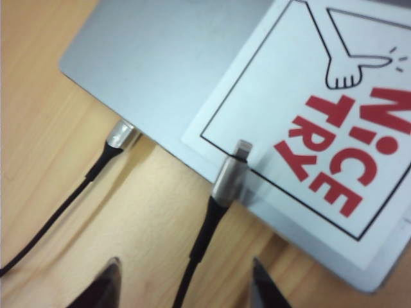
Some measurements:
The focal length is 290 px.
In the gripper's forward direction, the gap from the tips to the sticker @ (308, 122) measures 4.2 centimeters.
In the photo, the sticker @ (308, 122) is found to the right of the gripper.
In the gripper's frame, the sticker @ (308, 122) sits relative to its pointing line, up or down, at 3.5 centimeters up.
